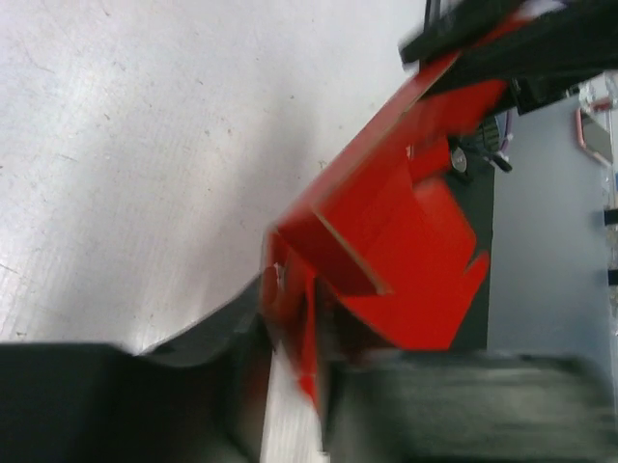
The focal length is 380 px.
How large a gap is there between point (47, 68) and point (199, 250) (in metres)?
0.138

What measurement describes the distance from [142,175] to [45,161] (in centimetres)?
5.2

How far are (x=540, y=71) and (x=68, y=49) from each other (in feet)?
0.824

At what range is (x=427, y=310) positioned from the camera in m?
0.239

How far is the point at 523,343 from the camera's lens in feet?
1.550

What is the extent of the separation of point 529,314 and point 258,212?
1.328 ft

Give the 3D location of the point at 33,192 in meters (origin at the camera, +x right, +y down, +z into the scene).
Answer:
(-0.151, -0.024, 0.206)

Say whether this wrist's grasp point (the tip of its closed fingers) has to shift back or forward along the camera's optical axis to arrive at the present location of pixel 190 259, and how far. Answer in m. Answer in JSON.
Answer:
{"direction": "forward", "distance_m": 0.101}

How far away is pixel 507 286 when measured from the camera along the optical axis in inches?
18.49

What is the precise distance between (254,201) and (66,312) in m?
0.139

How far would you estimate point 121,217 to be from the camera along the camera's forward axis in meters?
0.230

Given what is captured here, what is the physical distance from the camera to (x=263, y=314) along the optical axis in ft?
0.345

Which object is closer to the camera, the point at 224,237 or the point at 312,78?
the point at 224,237

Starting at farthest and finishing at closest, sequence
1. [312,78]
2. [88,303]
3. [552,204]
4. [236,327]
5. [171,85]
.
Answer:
[552,204]
[312,78]
[171,85]
[88,303]
[236,327]

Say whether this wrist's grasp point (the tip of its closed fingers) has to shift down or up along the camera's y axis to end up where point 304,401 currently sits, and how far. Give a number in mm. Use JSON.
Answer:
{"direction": "down", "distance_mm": 107}

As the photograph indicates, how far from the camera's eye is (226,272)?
26.4 centimetres

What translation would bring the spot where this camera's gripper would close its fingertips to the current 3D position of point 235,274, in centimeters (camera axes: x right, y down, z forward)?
(-4.5, 1.0, 11.8)

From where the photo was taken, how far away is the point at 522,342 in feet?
1.547

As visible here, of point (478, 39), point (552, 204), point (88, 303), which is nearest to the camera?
point (478, 39)

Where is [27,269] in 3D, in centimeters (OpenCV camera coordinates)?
(-14.9, 1.8, 20.0)

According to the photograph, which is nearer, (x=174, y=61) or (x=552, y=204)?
(x=174, y=61)

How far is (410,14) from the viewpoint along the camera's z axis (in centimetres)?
44.0

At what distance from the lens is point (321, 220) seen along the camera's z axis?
0.104m

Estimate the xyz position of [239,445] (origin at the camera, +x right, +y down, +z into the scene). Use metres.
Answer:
(-0.014, 0.043, 0.077)

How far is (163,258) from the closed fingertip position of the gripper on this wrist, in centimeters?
12.6

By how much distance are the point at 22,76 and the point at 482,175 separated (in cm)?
46.0
